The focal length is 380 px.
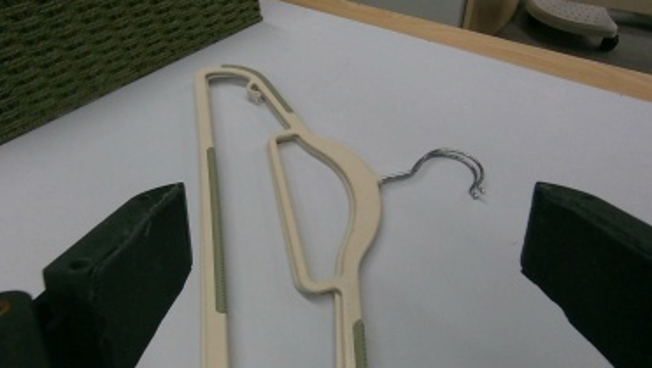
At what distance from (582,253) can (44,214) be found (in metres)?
0.34

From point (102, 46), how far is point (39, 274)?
243 millimetres

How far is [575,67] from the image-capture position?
42.6 centimetres

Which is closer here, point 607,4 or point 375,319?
point 375,319

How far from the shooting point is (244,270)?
0.24 meters

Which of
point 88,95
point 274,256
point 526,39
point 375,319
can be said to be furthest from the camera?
point 526,39

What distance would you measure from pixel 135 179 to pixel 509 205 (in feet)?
0.95

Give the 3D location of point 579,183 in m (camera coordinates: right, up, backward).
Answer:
(0.185, 0.001, -0.279)

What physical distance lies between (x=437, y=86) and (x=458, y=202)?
6.05 inches

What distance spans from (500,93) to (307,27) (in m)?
0.26

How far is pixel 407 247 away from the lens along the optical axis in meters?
0.25

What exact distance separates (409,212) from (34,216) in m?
0.28

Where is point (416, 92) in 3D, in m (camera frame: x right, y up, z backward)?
(0.089, 0.091, -0.376)

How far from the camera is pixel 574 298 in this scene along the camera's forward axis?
3.27 inches

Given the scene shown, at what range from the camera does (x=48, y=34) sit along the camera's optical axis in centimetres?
34.4

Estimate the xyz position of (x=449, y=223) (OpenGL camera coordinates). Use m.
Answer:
(0.084, -0.027, -0.261)

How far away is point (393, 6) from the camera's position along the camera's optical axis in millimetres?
1566

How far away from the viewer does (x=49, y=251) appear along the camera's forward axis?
0.866 ft

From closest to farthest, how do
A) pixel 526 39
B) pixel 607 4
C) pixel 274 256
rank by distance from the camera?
pixel 274 256
pixel 607 4
pixel 526 39

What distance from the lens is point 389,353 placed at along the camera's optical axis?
0.668ft

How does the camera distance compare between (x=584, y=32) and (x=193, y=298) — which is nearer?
(x=193, y=298)

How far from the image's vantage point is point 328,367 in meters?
0.20

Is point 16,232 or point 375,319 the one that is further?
point 16,232
